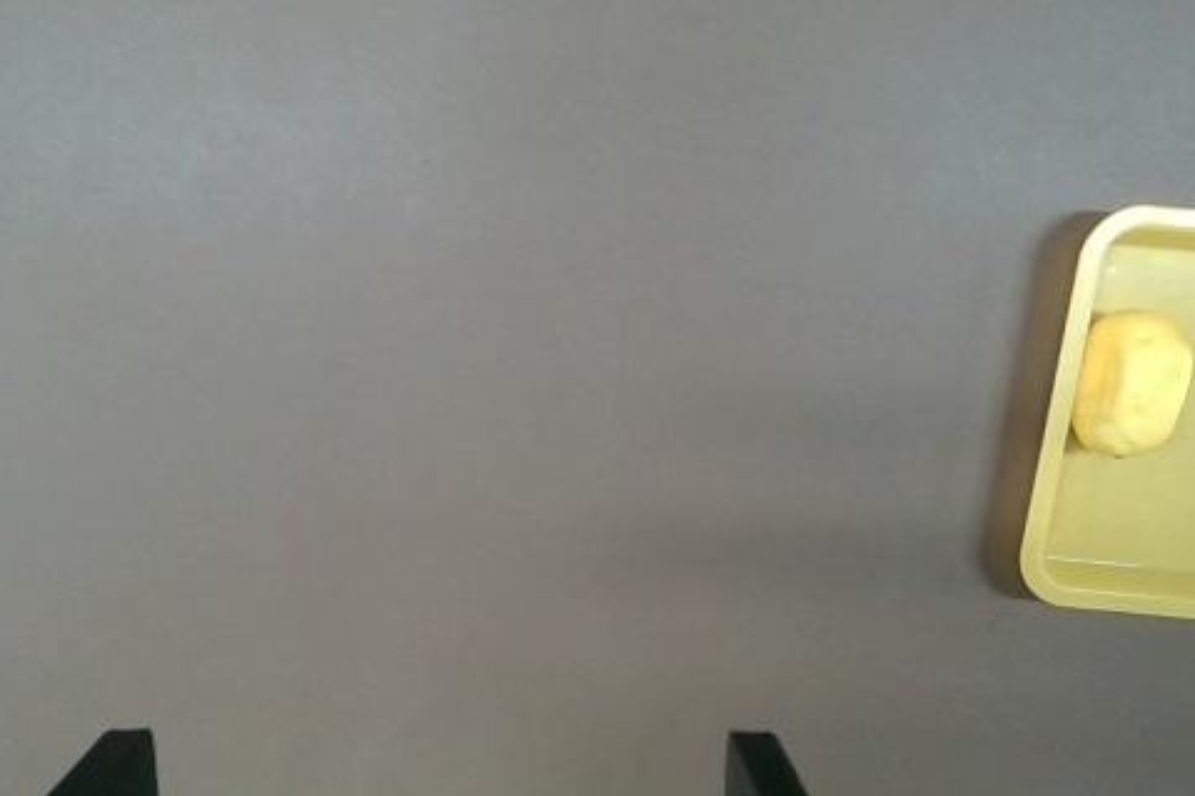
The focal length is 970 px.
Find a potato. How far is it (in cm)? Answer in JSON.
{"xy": [1136, 368], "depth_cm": 58.6}
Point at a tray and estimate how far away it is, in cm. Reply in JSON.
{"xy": [1176, 530], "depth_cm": 63.8}
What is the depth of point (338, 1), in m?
0.604
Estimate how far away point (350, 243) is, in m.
0.630
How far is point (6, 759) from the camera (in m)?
0.708
